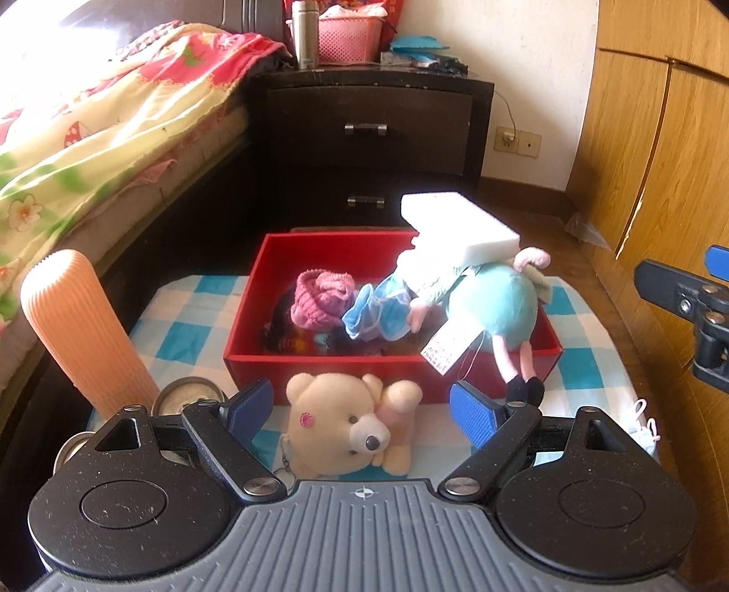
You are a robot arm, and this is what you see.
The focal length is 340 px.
Q1. Let me know the depth of the point at (434, 298).
A) 257 mm
B) 544 mm
A1. A

Q2. Estimate how far from the lens the point at (580, 169) is.
A) 211 mm
B) 932 mm
C) 1959 mm
D) 443 mm
A2. B

Q3. Estimate how far from the lens the point at (224, 62) is.
A) 201 mm
B) 534 mm
C) 872 mm
D) 327 mm
A3. B

Q4. camera to the point at (418, 165) distance pls
A) 711 mm
B) 398 mm
A4. A

Q5. What depth does the camera see the point at (364, 219) at?
A) 833 mm
B) 523 mm
A5. A

